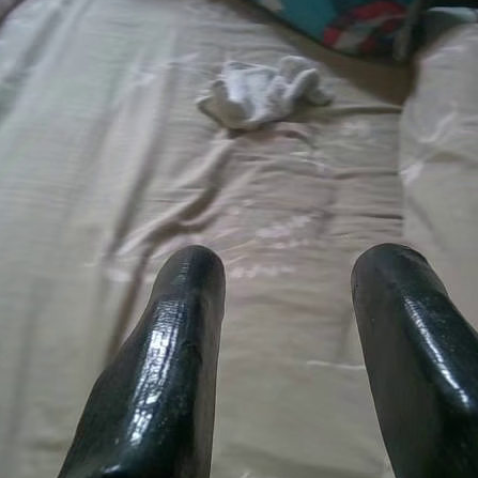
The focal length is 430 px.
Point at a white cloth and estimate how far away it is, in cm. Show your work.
Position in the image: (260, 91)
Opposite edges: (200, 108), (318, 69)
Size in pixels = sqrt((318 - 200)**2 + (108 - 69)**2) = 124 px
True size ~ 18.5 cm
Depth = focal length * true size / size in pixels = 430 * 18.5 / 124 = 64.2 cm
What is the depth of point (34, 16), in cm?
77.2
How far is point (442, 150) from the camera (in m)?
0.45
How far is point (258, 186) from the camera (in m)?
0.53
